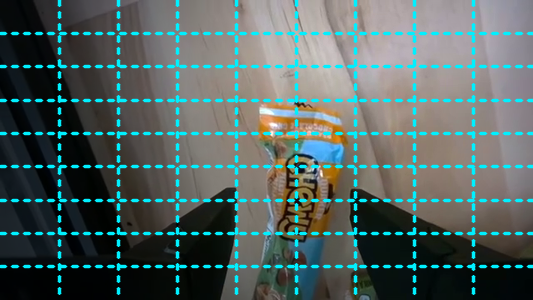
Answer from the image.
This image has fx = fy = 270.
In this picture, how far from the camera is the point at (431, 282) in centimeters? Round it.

6 cm

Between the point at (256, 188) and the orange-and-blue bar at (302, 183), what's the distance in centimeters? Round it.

3 cm

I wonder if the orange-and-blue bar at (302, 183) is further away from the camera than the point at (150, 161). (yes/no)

no

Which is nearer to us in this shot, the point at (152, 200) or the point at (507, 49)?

the point at (507, 49)

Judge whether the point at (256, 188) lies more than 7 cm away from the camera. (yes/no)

yes

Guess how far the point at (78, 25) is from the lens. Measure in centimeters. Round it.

12 cm

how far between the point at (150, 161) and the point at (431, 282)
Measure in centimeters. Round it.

12 cm

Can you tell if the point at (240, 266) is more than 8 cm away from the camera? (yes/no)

yes

